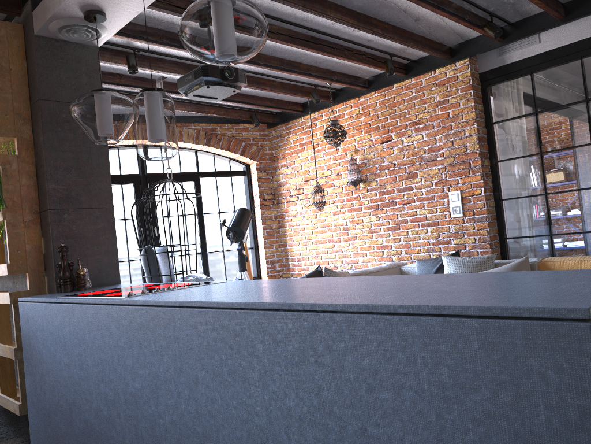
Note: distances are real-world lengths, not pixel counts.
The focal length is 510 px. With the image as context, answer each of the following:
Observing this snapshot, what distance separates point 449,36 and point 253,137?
119 inches

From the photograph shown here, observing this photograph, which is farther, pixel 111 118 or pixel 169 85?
pixel 169 85

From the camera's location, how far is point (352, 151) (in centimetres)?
599

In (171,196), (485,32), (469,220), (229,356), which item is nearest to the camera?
(229,356)

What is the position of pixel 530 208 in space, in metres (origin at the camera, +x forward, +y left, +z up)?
(4.77, -2.19, 0.16)

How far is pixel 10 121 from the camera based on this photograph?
3.12 m

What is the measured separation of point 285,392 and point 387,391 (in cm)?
33

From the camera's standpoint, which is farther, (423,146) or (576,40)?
(423,146)

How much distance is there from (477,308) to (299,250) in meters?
5.78

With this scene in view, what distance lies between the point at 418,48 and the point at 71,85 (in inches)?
116

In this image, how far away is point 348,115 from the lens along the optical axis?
601 centimetres

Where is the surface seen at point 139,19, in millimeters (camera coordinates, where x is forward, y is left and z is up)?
(3750, 1144, 1502)

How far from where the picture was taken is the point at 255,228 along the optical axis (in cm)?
706

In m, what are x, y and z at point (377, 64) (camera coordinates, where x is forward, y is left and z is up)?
(5.00, -0.80, 1.57)

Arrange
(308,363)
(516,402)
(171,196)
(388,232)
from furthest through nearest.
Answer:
(171,196) > (388,232) > (308,363) > (516,402)

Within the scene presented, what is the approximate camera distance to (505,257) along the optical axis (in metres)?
4.95

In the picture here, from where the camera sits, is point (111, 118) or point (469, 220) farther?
point (469, 220)

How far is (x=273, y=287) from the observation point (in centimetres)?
180

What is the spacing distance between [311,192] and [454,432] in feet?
16.9

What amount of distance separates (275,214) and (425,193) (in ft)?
7.62

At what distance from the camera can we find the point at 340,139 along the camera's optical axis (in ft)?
19.1

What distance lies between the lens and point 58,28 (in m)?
3.02

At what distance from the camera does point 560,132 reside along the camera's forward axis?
455cm
